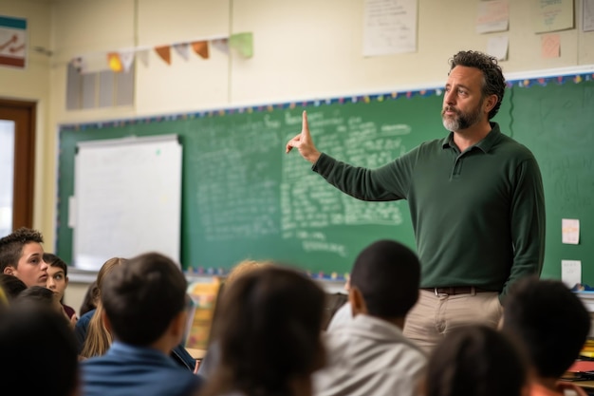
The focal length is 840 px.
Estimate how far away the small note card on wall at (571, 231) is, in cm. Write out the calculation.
Edge pixels: (570, 218), (570, 244)
Actual size ≈ 13.4 cm
Size in pixels = 244 - 218 = 26 px
Distance = focal length × actual size / size in pixels = 840 × 13.4 / 26 = 432.9 cm
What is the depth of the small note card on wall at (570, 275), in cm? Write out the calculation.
Edge pixels: (571, 260), (571, 288)
Actual size ≈ 14.5 cm
Size in pixels = 288 - 260 = 28 px
Distance = focal length × actual size / size in pixels = 840 × 14.5 / 28 = 435.0 cm
